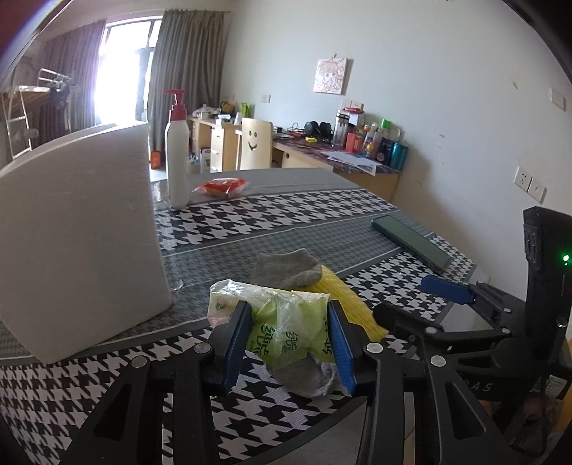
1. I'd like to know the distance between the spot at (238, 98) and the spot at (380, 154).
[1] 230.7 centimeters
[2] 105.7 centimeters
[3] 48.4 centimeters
1
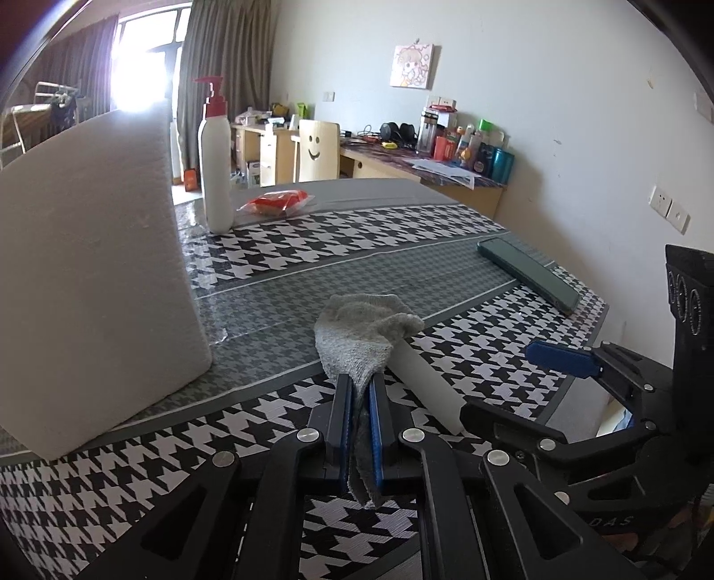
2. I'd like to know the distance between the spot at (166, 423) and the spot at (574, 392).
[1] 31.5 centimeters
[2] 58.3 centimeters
1
